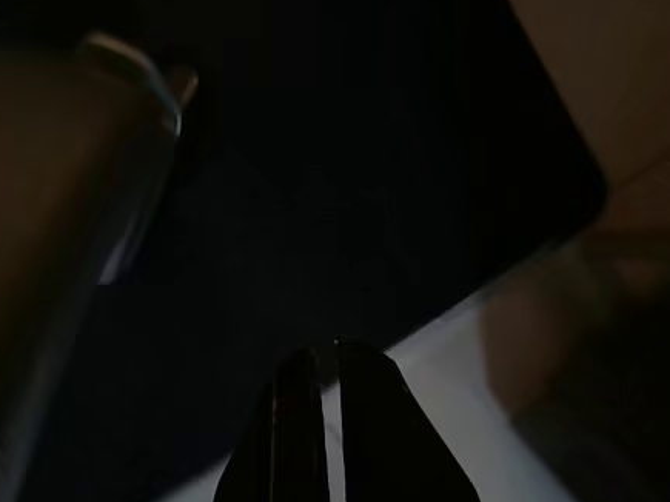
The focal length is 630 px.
The spot at pixel (501, 313) to the spot at pixel (239, 471), how far? In millimeters, please. A rough figure will do. -> 615 mm
What is the distance between the camera and the spot at pixel (558, 485)? In millimeters, please. A rough figure will do. -> 689 mm
Compute the depth of the spot at pixel (478, 336) in camera coordinates. In millimeters, please. A rough figure will do. -> 656 mm
What's the range from the camera to the spot at pixel (239, 471)? In millimeters, please. A rough figure will do. -> 75 mm
